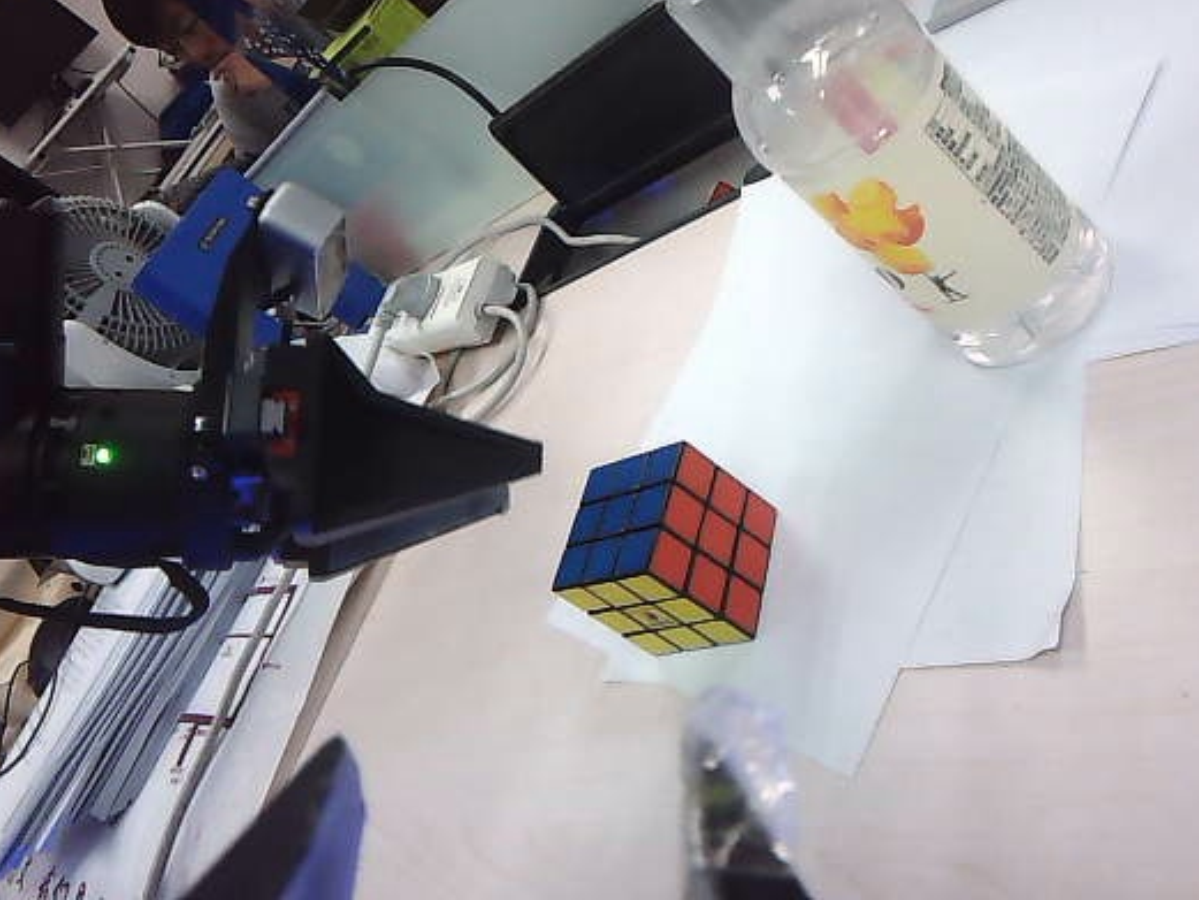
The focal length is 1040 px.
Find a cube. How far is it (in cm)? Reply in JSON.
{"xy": [666, 555], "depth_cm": 37.8}
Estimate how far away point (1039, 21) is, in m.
0.492
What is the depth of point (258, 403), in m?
0.298
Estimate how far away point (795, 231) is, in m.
0.545
